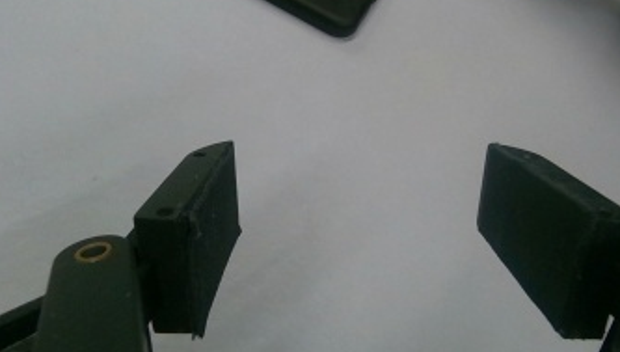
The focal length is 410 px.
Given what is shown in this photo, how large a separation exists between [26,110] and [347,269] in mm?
143

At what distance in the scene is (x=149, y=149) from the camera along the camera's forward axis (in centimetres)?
16.7

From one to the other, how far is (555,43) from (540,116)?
8.5 centimetres

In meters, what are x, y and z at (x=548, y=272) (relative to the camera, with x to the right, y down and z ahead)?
(0.048, 0.020, 0.081)

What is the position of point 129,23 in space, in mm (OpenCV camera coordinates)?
(-88, -74, 196)

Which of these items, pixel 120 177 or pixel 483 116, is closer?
pixel 120 177

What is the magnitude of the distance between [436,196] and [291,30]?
0.119 meters

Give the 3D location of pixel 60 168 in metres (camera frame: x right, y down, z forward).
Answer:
(-0.094, -0.003, 0.154)

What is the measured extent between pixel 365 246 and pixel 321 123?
6.3cm

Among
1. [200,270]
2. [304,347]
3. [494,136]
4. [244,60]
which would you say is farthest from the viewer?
[494,136]

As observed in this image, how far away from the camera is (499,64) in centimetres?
26.0

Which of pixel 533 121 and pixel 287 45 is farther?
pixel 533 121

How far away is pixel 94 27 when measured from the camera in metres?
0.189

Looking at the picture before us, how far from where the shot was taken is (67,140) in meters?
0.160

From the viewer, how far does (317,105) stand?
0.202 meters

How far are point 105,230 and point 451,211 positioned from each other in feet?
0.487

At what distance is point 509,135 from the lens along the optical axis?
9.04 inches

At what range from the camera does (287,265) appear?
15.9 cm

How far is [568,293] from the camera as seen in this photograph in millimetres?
75

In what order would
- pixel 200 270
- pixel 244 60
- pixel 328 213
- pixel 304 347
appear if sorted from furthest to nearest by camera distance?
pixel 244 60 → pixel 328 213 → pixel 304 347 → pixel 200 270

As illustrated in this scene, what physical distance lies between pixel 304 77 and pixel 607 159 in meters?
0.193

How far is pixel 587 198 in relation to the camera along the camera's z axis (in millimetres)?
75

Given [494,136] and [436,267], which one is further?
[494,136]
